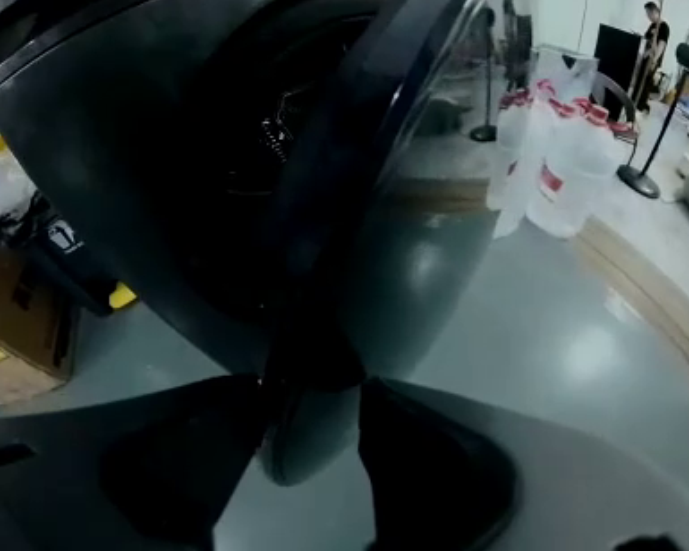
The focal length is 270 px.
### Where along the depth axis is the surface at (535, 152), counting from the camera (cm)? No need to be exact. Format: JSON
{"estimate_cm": 67}

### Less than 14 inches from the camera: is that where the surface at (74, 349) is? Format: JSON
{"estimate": false}

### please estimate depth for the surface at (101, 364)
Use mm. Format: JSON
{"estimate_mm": 660}

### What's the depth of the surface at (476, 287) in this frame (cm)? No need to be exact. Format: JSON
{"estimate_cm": 79}

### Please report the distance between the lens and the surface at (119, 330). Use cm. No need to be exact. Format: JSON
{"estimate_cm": 73}

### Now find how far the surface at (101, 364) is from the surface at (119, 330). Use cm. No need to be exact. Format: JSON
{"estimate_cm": 13}

